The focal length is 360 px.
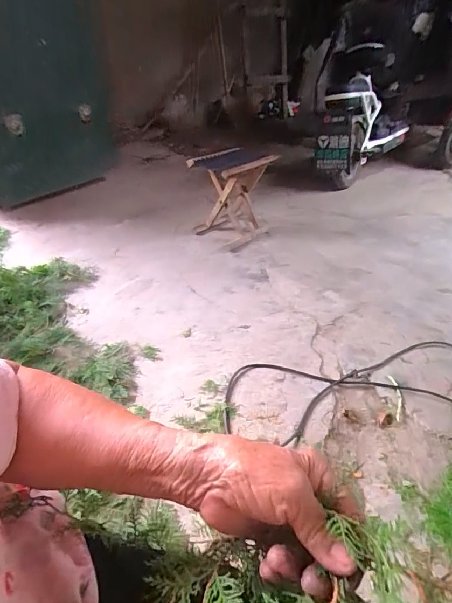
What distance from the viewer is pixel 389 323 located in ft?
3.90

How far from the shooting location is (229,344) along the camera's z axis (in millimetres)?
1099

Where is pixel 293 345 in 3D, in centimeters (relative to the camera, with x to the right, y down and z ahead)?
(20.6, 13.5, 108.9)

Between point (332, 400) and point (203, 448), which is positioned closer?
point (203, 448)

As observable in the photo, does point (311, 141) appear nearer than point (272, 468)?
No

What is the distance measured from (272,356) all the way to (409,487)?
45.4cm

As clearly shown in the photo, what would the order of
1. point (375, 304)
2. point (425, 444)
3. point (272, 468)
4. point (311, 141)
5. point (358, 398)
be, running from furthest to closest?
point (311, 141)
point (375, 304)
point (358, 398)
point (425, 444)
point (272, 468)

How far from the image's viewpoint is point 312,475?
237 mm

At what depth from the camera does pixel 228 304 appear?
1334mm

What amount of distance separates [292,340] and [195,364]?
1.026ft

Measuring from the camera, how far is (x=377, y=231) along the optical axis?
63.96 inches

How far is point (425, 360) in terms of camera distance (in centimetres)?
106.7

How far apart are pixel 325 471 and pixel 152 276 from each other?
1.43 m

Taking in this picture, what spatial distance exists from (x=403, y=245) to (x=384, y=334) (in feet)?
1.94

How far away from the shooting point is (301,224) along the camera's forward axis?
1697 mm

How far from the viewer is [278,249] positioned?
1476mm

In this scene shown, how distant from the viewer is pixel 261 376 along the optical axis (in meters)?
1.00

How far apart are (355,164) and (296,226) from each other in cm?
75.9

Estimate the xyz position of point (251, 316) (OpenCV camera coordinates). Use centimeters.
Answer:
(8.9, 5.1, 124.4)

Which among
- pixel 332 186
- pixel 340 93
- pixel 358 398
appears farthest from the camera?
pixel 332 186

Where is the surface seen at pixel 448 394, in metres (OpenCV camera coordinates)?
(0.603, 0.251, 0.968)

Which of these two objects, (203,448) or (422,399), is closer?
(203,448)

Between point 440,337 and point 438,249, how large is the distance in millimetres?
553
